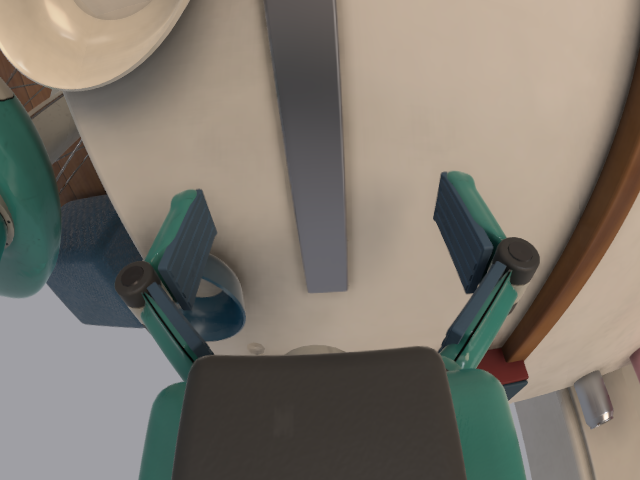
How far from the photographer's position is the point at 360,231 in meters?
0.205

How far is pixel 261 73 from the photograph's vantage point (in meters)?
0.137

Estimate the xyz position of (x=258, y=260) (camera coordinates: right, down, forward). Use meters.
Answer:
(-0.042, 0.014, 0.223)

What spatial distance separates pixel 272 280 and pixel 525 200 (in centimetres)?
18.5

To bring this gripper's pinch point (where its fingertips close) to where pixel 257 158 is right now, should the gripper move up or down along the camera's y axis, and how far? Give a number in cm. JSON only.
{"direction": "up", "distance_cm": 2.7}

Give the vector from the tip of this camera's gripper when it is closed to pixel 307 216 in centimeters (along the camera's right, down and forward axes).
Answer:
(-0.8, 0.3, 5.5)

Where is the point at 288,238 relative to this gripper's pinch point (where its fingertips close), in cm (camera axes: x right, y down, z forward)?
(-2.1, 1.5, 7.3)

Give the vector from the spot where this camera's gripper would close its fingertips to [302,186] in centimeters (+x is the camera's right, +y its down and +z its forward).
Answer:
(-1.0, -1.2, 4.0)

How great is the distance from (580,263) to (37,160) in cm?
59.0

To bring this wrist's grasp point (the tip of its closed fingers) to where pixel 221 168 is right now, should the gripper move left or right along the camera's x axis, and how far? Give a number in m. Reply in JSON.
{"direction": "left", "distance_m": 0.055}

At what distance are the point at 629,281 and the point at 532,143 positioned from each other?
276mm

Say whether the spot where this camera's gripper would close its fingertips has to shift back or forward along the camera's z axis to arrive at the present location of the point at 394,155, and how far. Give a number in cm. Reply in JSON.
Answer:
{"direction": "forward", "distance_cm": 3.3}

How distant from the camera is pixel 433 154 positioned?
0.548ft

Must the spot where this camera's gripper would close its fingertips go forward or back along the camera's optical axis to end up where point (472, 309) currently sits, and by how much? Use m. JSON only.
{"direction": "back", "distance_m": 0.057}

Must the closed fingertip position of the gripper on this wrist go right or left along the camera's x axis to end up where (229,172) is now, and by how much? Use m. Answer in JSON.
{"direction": "left", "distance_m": 0.050}

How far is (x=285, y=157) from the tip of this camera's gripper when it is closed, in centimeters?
4.7

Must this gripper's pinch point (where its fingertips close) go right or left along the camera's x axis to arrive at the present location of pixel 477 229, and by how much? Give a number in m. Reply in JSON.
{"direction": "right", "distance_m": 0.050}

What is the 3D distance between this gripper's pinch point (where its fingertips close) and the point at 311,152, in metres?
0.038

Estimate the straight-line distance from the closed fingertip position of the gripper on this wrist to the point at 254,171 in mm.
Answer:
57

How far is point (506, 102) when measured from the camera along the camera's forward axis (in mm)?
143
